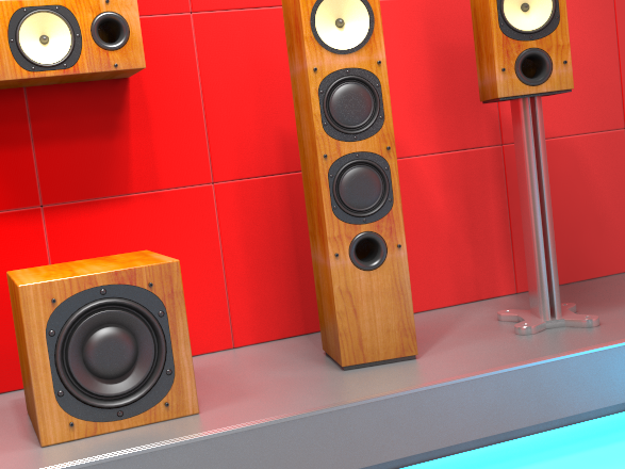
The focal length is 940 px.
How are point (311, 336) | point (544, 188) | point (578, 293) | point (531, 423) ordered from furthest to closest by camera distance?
1. point (578, 293)
2. point (311, 336)
3. point (544, 188)
4. point (531, 423)

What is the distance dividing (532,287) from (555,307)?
93 mm

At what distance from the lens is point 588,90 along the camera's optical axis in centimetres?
326

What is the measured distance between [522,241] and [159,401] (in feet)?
5.05

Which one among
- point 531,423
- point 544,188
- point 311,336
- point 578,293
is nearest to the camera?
point 531,423

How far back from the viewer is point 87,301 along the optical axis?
81.0 inches

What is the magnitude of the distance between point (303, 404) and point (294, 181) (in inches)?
36.0

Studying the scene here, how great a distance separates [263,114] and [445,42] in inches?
26.2

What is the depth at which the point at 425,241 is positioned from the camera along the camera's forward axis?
120 inches

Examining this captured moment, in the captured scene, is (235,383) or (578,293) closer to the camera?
(235,383)

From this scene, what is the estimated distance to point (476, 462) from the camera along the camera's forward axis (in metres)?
2.37

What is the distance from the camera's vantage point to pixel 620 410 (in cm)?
264

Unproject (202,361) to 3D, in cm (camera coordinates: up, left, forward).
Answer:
(-37, 32, 271)

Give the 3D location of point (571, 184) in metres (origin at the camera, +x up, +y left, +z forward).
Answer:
(0.17, -0.88, 3.26)

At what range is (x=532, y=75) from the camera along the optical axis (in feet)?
9.06

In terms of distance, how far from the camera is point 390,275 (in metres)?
2.42

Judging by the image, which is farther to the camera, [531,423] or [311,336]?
[311,336]

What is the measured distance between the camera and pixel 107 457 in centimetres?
191

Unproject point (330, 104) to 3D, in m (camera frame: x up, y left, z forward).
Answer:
(0.32, -0.04, 2.35)

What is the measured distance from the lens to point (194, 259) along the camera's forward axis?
2.77 metres

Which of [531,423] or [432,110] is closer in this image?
[531,423]

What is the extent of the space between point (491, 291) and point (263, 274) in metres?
0.80

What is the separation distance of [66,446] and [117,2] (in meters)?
1.13
